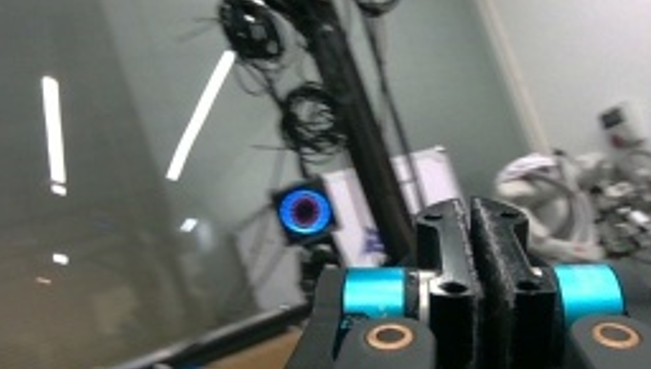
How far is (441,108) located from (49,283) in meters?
2.280

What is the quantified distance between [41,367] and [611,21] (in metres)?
3.296

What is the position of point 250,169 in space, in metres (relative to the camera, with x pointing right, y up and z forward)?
(-0.374, 0.074, 2.972)

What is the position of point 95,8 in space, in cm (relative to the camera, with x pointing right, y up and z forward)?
(-111.4, 86.0, 297.9)

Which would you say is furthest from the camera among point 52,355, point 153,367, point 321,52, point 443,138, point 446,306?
point 443,138

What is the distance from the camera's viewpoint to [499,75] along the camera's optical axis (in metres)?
3.713

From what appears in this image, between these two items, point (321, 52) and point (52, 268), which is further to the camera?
point (52, 268)

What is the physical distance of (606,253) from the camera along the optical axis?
8.819 feet

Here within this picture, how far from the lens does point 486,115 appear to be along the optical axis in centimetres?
354.9

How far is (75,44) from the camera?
2879 millimetres

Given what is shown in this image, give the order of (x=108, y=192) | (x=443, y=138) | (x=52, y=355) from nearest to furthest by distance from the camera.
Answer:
(x=52, y=355) < (x=108, y=192) < (x=443, y=138)

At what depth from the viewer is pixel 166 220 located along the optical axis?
2.741 meters

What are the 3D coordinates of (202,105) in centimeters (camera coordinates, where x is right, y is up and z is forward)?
(-61.7, 40.0, 300.4)

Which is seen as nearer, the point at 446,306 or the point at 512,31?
the point at 446,306

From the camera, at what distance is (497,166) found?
3.451 m

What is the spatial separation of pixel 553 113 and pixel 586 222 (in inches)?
37.30

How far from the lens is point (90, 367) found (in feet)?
8.020

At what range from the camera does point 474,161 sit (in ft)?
11.159

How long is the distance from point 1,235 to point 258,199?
108.8 cm

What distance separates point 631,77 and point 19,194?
309.5 centimetres

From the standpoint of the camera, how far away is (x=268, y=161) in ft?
9.918

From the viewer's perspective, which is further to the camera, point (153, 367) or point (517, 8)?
point (517, 8)

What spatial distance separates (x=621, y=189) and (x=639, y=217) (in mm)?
233
